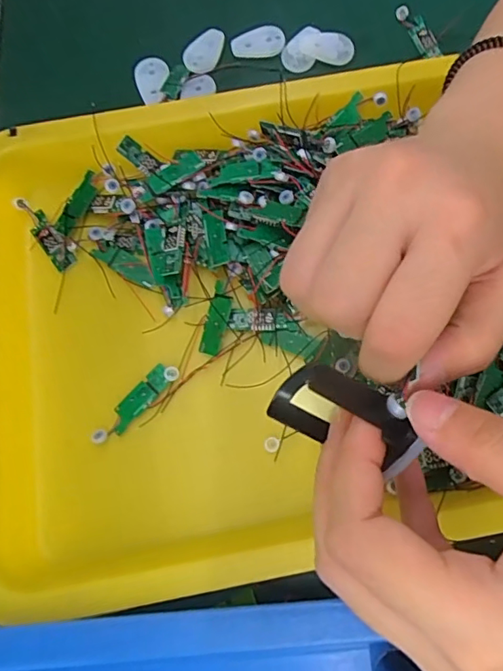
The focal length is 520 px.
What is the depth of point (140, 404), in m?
0.28
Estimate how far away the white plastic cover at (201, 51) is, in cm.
34.8
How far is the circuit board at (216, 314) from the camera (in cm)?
28.8
